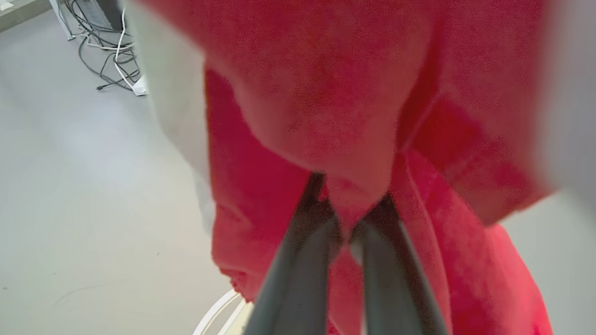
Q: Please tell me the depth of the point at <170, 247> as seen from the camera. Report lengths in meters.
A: 0.794 meters
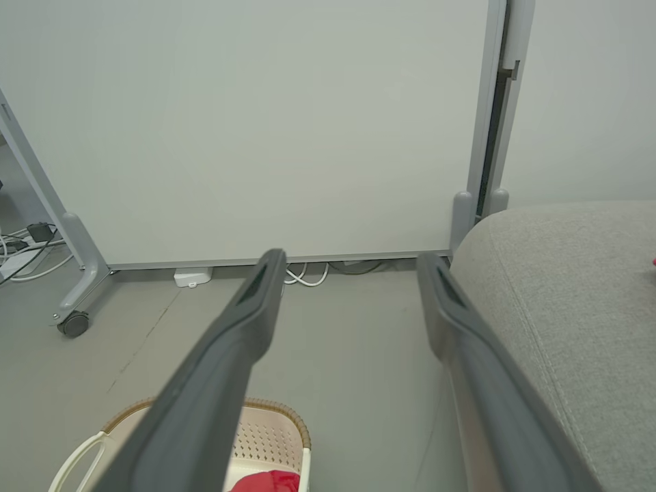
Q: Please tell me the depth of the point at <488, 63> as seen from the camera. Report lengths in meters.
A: 0.577 meters
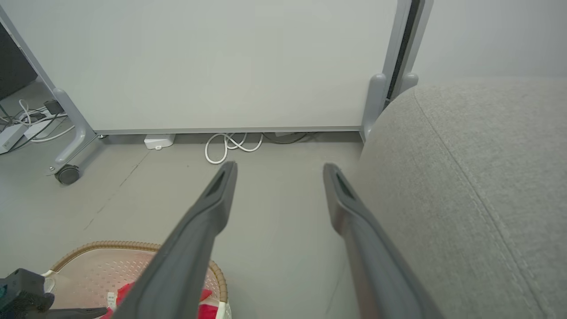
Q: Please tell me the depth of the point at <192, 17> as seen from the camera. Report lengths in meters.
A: 0.491 meters
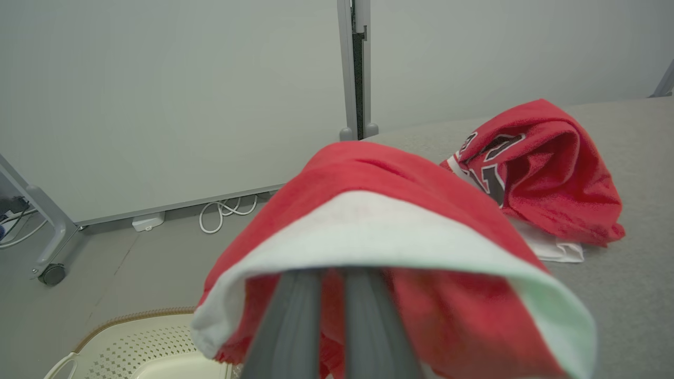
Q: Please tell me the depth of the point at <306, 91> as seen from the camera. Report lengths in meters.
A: 0.690 meters
